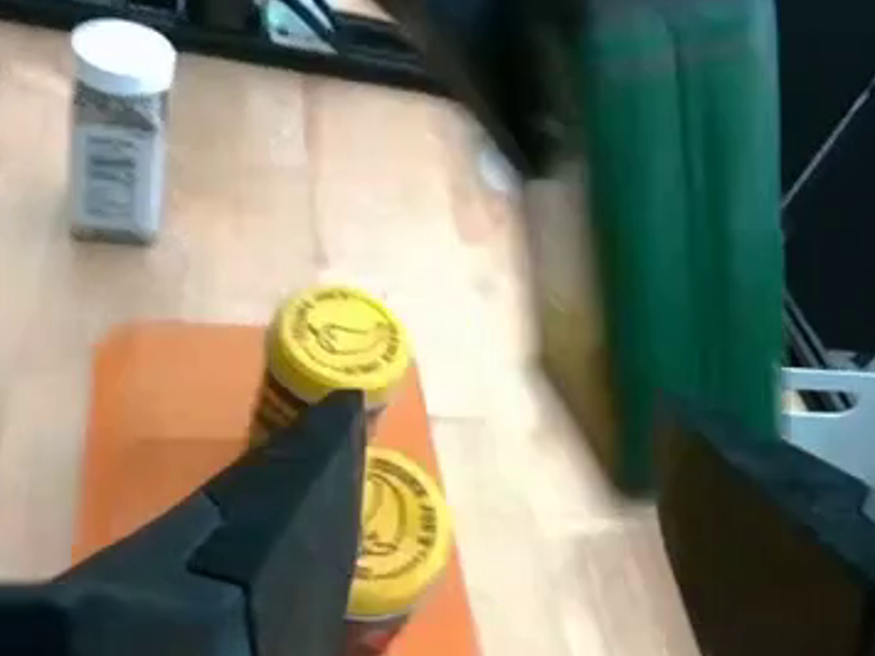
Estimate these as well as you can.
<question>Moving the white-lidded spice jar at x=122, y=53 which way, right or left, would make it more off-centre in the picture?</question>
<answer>left</answer>
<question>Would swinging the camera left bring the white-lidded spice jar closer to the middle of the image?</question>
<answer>yes</answer>
